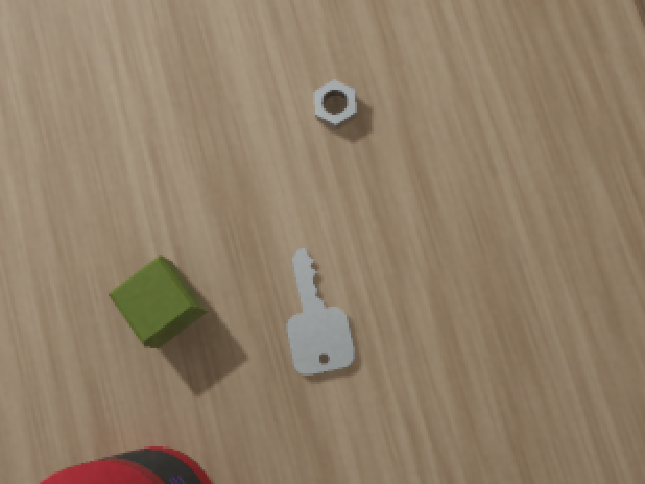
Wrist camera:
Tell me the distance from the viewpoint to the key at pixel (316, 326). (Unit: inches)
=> 14.4in.
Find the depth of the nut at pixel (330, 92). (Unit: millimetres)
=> 377mm.
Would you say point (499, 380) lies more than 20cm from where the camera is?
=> Yes.
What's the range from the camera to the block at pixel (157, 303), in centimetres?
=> 35.0cm.
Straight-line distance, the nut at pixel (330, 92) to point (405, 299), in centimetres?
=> 8.7cm.
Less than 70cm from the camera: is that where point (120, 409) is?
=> Yes.
